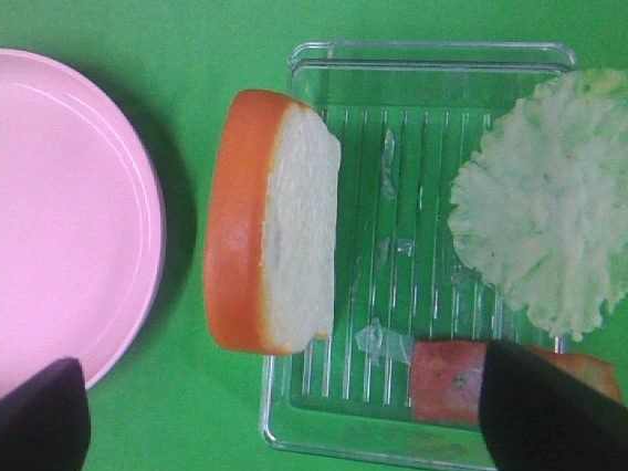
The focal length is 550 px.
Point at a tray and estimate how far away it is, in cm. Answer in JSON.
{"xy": [408, 107], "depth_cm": 30.4}
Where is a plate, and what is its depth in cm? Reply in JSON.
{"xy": [42, 207], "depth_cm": 32.4}
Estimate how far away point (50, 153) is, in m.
0.322
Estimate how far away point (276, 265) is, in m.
0.188
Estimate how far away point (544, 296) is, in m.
0.249
